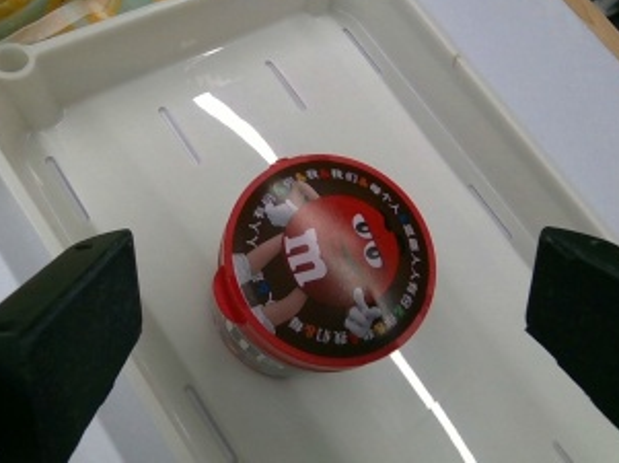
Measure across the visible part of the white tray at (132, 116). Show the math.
Real size ≈ 23.6 cm
Edge pixels: (27, 215), (589, 215)
Size in the image = 589 − 27 = 562 px
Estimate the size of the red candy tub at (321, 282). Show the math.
Real size ≈ 6.4 cm
Edge pixels: (324, 155), (324, 371)
Size in the image = 371 − 155 = 216 px
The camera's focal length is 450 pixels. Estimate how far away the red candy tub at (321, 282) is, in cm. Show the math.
Depth = focal length × real size ÷ size in the image = 450 × 6.4 ÷ 216 = 13.3 cm
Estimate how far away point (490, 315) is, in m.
0.22
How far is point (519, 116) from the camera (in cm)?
27.3
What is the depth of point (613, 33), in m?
0.35
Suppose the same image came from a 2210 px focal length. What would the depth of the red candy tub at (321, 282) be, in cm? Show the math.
Depth = focal length × real size ÷ size in the image = 2210 × 6.4 ÷ 216 = 65.5 cm
